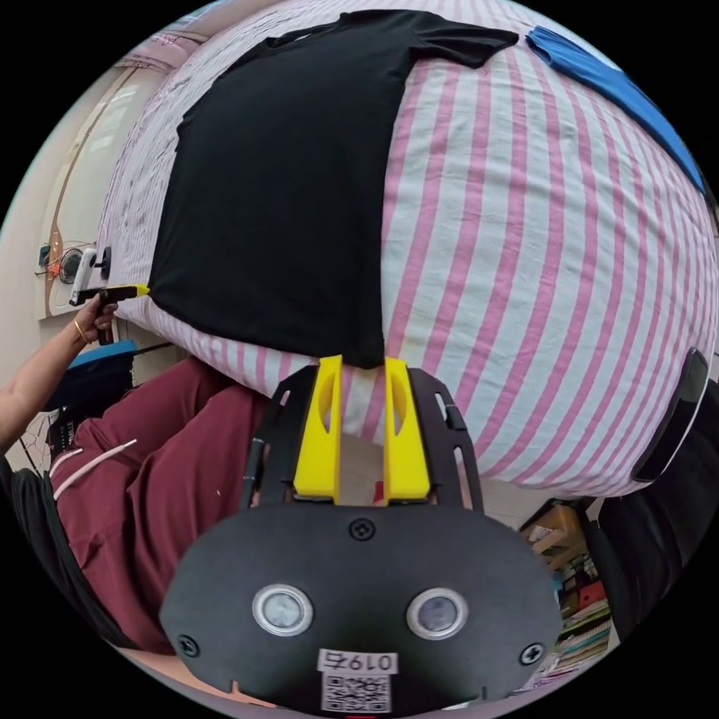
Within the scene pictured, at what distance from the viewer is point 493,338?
0.514ft

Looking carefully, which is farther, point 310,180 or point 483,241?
point 310,180

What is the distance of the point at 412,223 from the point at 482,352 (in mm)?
125

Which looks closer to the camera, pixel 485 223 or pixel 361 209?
pixel 485 223

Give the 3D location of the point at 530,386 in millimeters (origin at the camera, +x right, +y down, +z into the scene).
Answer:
(148, 23, 150)

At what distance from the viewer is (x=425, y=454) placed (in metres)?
0.069

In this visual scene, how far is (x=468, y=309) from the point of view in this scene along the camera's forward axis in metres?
0.160

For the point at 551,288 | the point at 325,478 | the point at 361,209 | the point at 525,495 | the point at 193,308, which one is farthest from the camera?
the point at 525,495

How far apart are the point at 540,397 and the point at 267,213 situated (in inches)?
13.32

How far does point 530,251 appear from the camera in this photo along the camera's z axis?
12.8cm

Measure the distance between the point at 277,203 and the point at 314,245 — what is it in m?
0.079

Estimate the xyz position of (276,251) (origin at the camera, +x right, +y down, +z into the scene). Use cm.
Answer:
(-9.1, -11.7, 20.9)

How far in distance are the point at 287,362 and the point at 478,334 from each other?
0.197 metres

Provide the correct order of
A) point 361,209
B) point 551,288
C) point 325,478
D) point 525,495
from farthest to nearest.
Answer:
point 525,495
point 361,209
point 551,288
point 325,478

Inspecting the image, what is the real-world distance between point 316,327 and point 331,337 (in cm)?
1.9

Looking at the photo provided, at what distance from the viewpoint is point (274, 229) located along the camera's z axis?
204mm

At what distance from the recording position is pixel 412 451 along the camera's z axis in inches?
2.74

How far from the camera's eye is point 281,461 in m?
0.066

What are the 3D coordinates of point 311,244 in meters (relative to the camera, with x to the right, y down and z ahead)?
(-0.047, -0.113, 0.192)

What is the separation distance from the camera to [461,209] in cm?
14.3

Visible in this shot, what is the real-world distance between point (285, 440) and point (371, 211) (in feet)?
0.615

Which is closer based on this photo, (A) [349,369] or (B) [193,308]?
(A) [349,369]

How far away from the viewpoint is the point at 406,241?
16.7cm
